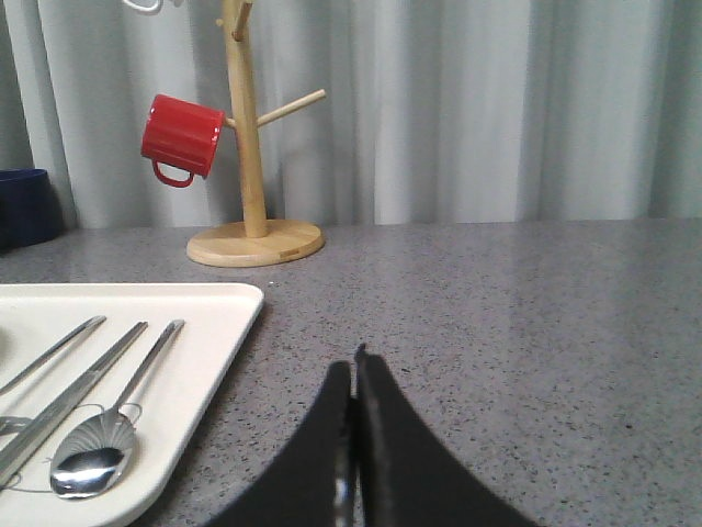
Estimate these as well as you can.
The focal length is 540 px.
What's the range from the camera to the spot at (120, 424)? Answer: about 279 millimeters
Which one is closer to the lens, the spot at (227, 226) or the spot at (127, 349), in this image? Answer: the spot at (127, 349)
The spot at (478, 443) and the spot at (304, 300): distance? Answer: about 216 millimeters
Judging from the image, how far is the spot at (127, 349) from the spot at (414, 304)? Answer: about 218 millimeters
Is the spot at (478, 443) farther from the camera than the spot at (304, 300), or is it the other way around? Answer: the spot at (304, 300)
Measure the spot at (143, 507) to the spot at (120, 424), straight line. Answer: about 64 millimeters
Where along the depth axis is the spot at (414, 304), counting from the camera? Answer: about 440 millimeters
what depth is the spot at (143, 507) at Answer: about 226 millimeters
